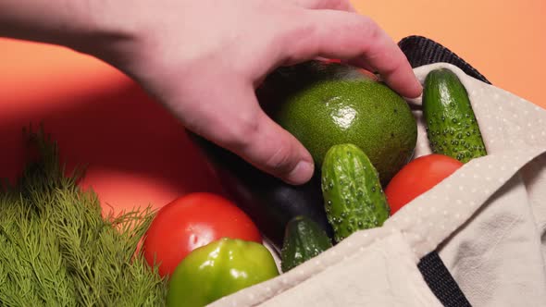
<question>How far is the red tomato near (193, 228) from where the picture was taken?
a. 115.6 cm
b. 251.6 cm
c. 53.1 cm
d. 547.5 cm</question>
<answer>c.</answer>
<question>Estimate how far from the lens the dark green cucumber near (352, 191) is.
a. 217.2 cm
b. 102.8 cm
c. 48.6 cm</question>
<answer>c.</answer>
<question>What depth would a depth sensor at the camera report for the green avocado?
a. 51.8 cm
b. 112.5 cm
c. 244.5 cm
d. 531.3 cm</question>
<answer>a.</answer>
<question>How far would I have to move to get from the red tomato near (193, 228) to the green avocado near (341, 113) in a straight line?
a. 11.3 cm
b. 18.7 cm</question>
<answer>a.</answer>
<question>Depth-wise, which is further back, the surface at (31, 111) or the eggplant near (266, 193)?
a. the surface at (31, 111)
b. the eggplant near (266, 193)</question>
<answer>a.</answer>
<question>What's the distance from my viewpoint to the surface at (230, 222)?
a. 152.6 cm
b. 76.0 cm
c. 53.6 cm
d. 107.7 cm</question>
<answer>c.</answer>
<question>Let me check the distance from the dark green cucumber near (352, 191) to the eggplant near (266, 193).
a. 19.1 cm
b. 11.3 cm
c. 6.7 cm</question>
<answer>c.</answer>
